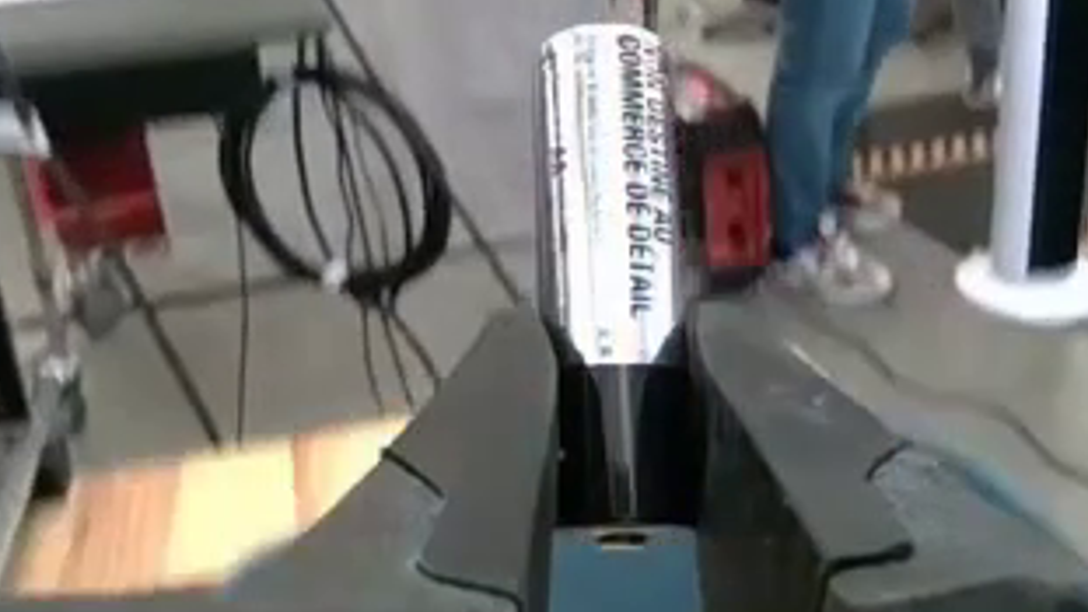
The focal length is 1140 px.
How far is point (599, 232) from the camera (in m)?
0.109
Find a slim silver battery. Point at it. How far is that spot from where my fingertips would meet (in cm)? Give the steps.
Where the fingertips would meet: pixel (592, 368), depth ≈ 10.9 cm
Slim silver battery: pixel (613, 274), depth ≈ 10.7 cm
Forward = object depth − fingertip depth = 10.7 − 10.9 = -0.2 cm
Right of the fingertips ≈ 0.2 cm
Down from the fingertips ≈ -0.9 cm
Total distance = √(forward² + right² + down²) = √((-0.2)² + 0.2² + (-0.9)²) = 0.9 cm
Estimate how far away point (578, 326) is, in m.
0.105
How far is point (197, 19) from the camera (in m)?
0.641
